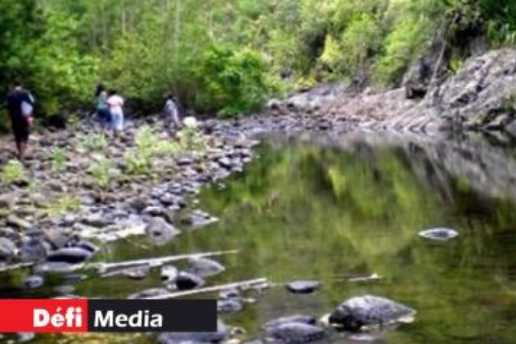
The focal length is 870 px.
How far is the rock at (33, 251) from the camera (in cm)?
1070.3
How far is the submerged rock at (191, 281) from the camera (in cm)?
882.8
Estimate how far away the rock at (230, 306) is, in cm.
805.5
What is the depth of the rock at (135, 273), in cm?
954.7
